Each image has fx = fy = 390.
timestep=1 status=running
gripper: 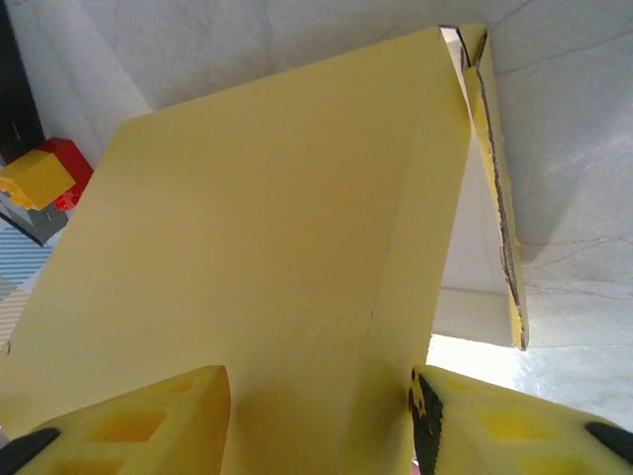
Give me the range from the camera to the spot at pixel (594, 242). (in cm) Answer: 16.1 cm
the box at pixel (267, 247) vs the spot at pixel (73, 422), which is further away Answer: the box at pixel (267, 247)
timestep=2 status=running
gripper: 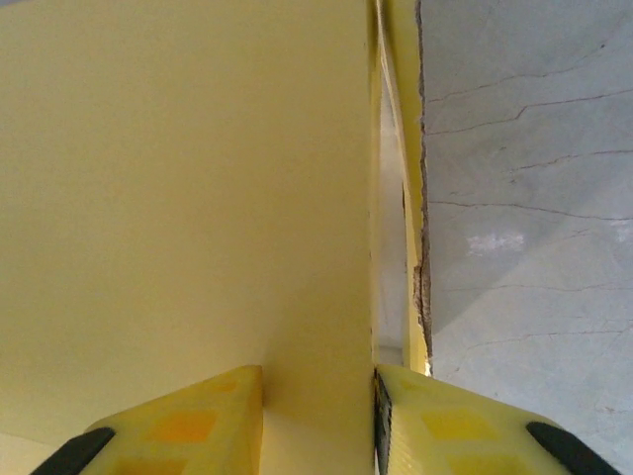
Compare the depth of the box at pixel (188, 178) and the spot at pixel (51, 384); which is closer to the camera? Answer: the box at pixel (188, 178)
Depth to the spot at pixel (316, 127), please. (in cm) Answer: 8.4 cm
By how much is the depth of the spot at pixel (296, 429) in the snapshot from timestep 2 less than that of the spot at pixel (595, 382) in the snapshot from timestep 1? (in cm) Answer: 13.3 cm
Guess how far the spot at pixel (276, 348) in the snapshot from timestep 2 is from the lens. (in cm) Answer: 9.2 cm
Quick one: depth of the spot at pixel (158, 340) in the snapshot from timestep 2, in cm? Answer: 10.5 cm
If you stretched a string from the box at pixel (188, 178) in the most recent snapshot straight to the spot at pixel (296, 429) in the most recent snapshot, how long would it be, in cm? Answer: 6.6 cm
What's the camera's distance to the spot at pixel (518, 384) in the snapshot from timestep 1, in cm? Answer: 26.4 cm
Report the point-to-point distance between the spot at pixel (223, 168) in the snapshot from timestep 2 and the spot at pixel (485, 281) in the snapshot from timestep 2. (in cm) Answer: 9.8 cm
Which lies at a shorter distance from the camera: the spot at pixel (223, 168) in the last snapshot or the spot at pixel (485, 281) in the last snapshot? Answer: the spot at pixel (223, 168) in the last snapshot
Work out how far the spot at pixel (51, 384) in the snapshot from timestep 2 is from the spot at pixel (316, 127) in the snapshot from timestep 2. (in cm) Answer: 11.8 cm
